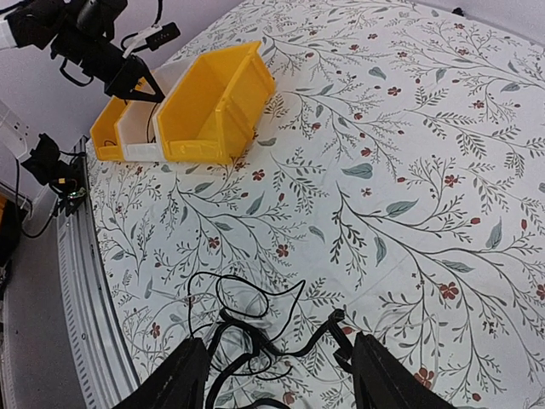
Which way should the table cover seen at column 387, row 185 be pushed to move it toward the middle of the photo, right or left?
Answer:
left
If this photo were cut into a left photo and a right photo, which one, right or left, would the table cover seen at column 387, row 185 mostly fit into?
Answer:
right
